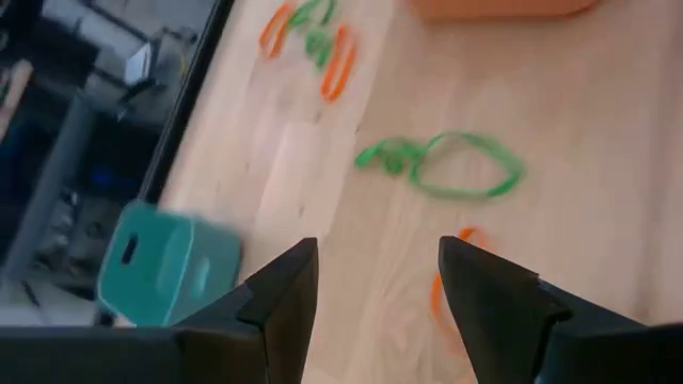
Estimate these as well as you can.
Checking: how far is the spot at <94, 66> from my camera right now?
~2.787 meters
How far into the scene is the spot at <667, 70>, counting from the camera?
~0.178 meters
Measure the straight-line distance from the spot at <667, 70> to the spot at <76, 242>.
~3.128 meters
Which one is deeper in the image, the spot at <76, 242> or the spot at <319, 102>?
The spot at <76, 242>
